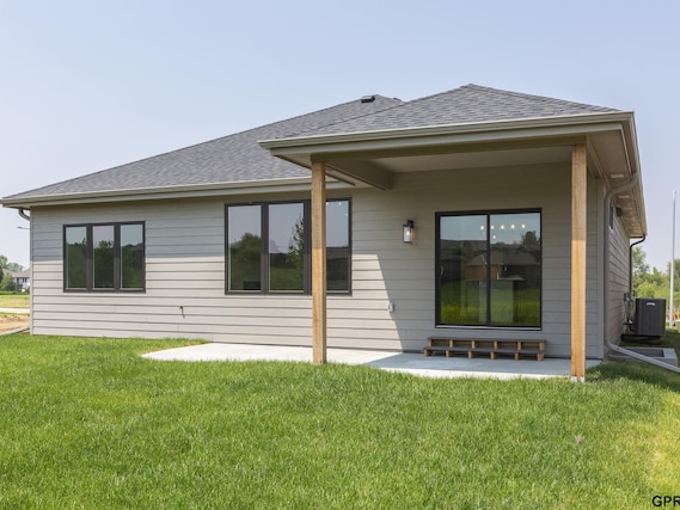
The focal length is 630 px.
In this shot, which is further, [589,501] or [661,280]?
[661,280]

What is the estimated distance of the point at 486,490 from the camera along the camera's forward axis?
3441 millimetres

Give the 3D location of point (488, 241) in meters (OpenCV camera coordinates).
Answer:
(2.02, -0.18, 8.64)

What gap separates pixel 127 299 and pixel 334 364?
5.20 m

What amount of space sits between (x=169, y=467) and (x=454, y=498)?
1711mm

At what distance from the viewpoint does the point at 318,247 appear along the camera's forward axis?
24.3 ft

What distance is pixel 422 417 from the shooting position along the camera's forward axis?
488 cm

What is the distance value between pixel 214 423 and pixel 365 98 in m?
8.71

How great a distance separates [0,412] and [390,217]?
5.62 metres

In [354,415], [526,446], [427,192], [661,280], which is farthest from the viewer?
[661,280]

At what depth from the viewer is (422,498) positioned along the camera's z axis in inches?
130

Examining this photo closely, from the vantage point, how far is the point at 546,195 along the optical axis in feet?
27.4

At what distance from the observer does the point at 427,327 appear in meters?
8.96

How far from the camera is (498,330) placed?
8574 mm

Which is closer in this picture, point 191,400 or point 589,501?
point 589,501

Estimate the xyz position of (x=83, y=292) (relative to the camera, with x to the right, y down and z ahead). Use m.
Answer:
(-4.69, 0.68, 11.48)

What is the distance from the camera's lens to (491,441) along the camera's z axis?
14.1 feet

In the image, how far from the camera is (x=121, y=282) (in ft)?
36.5

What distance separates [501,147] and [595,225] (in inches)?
90.3

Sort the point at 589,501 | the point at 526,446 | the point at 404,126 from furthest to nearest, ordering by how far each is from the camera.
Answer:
the point at 404,126, the point at 526,446, the point at 589,501

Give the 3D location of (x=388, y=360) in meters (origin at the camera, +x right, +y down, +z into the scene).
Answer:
(0.63, 1.35, 8.12)

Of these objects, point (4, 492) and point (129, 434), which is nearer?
point (4, 492)

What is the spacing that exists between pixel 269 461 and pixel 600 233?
19.3ft
